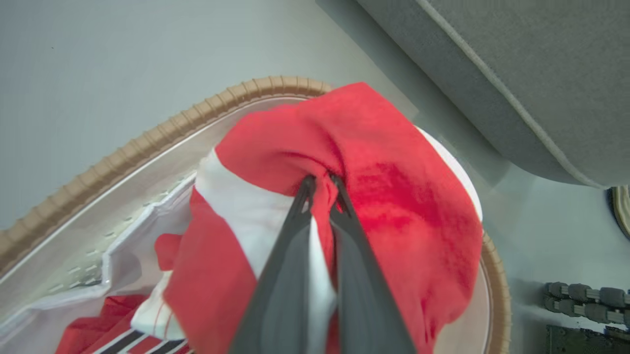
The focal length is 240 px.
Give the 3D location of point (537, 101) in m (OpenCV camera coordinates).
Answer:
(0.235, -0.072, 0.245)

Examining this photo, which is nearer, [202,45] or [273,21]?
[202,45]

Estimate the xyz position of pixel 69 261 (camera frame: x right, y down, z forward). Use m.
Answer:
(-0.121, 0.046, 0.111)

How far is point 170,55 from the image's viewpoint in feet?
0.91

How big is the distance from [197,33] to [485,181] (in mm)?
472

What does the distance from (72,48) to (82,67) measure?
26 mm

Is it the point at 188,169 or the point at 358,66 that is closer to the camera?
the point at 188,169

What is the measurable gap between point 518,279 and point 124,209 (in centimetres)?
49.6

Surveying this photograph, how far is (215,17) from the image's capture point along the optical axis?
308 millimetres

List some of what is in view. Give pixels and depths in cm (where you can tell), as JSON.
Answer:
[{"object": "thin white liner sheet", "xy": [74, 300], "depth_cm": 12.1}, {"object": "red shorts", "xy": [394, 196]}]

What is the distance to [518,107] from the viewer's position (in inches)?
10.26

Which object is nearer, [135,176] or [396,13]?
[135,176]

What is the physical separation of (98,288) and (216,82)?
23.4 cm

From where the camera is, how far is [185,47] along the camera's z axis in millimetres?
286

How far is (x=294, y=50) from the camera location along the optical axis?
0.33 meters

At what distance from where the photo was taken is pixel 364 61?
0.37 meters

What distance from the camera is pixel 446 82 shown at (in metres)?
0.32

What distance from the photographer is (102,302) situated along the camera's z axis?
13.4 centimetres
